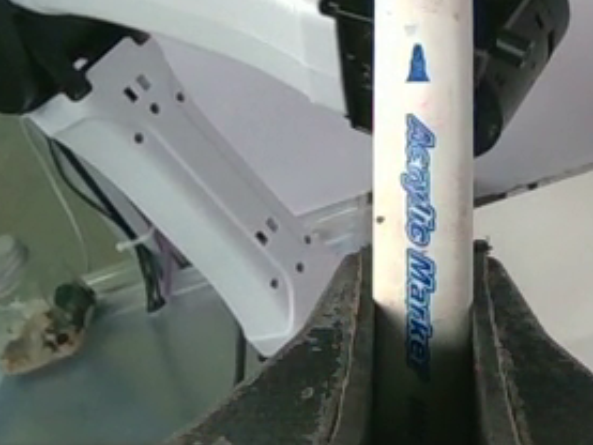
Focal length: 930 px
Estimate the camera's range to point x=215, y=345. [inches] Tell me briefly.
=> Point x=215, y=345 is at a depth of 32.6 in.
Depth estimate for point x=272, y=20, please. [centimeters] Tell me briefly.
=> The z-distance from the camera to point x=272, y=20 is 34.5 cm.
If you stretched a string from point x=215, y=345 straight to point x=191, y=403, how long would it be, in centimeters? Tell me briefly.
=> The distance separating point x=215, y=345 and point x=191, y=403 is roughly 6.0 cm.
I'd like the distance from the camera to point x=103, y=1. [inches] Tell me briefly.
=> The depth of point x=103, y=1 is 15.8 in.
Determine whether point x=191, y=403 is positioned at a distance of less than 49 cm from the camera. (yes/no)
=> no
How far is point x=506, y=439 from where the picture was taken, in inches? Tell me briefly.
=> Point x=506, y=439 lies at roughly 3.1 in from the camera.
